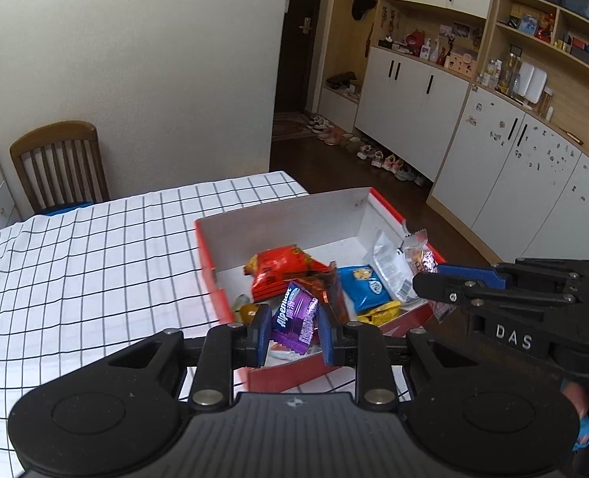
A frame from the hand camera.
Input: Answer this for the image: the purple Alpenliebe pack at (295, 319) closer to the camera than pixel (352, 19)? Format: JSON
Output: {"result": true}
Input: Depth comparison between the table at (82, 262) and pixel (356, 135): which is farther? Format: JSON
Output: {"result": "pixel (356, 135)"}
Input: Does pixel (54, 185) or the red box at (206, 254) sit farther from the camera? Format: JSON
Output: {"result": "pixel (54, 185)"}
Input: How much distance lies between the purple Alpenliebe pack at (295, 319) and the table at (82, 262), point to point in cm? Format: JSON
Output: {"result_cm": 42.6}
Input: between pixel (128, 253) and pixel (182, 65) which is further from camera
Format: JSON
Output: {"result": "pixel (182, 65)"}
